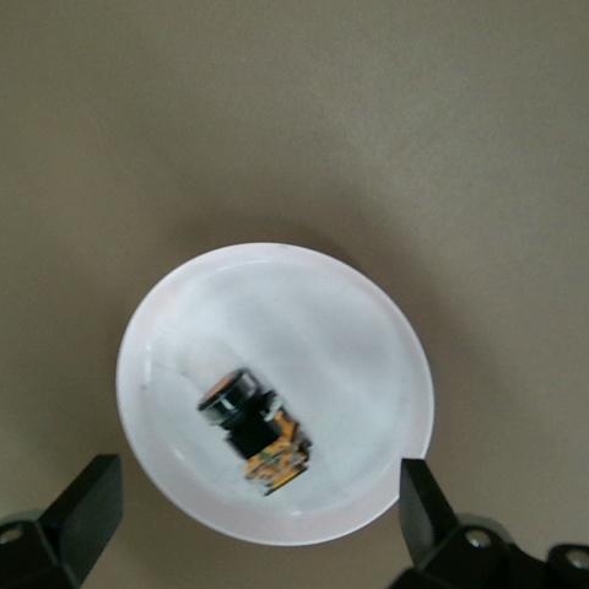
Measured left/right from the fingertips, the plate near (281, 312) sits 0.003 m to the right.
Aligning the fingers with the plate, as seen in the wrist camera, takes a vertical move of 0.037 m up.
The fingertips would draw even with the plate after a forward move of 0.117 m.
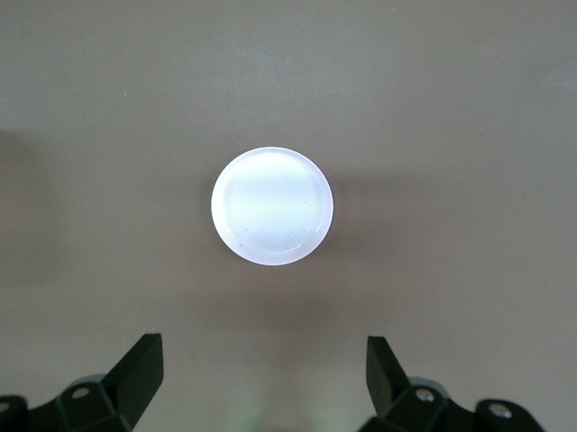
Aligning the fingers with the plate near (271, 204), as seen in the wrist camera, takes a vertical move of 0.035 m up.
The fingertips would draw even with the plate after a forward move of 0.387 m.
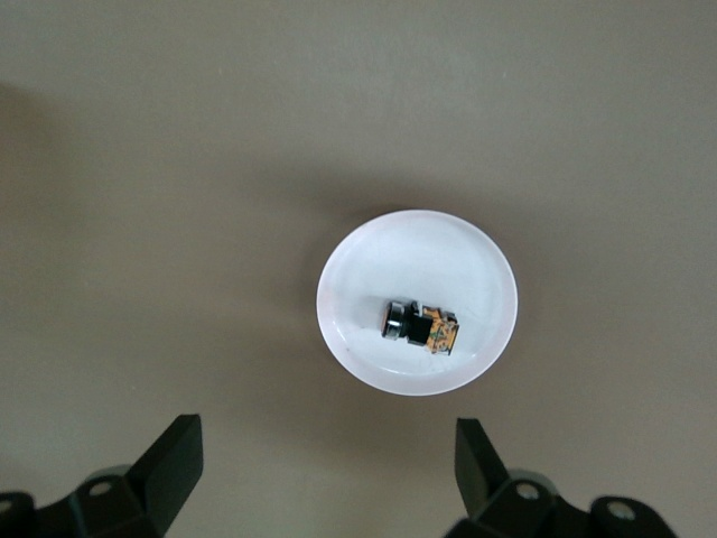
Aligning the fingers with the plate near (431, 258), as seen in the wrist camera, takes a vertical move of 0.043 m up.
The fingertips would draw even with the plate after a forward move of 0.243 m.
